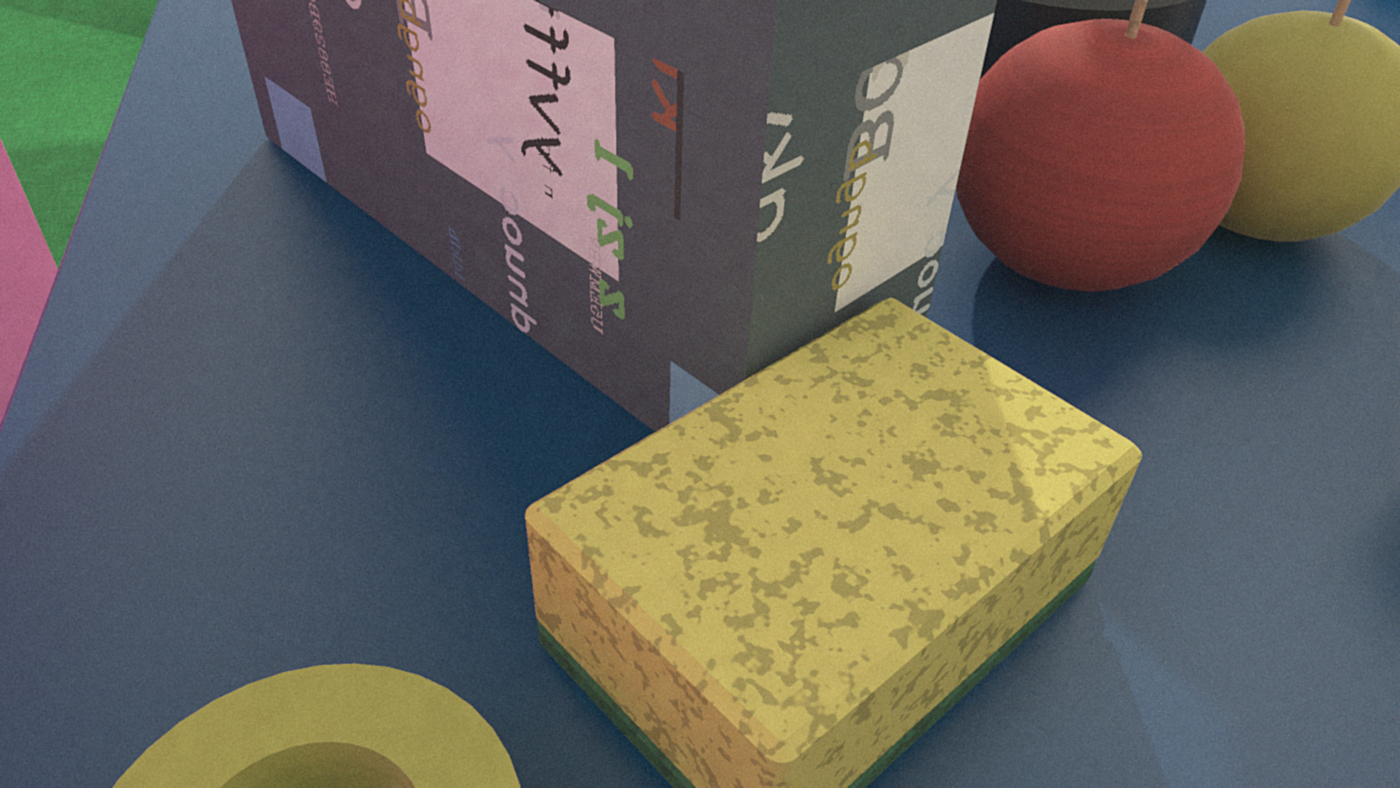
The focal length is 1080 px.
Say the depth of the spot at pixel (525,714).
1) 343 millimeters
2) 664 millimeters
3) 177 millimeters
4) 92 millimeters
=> 3)
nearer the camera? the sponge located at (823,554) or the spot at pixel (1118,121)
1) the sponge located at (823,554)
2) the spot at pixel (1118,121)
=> 1)
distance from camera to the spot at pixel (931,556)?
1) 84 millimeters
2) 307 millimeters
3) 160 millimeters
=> 3)
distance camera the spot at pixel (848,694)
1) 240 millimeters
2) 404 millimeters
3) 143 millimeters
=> 3)
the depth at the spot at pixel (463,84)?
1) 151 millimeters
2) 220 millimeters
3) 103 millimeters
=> 2)
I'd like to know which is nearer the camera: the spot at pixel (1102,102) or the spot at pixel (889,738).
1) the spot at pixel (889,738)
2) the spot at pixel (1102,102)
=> 1)
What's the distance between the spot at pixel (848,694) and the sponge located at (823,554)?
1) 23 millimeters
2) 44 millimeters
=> 1)
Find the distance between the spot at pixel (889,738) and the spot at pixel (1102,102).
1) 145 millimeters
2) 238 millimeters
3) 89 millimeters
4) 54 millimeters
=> 1)
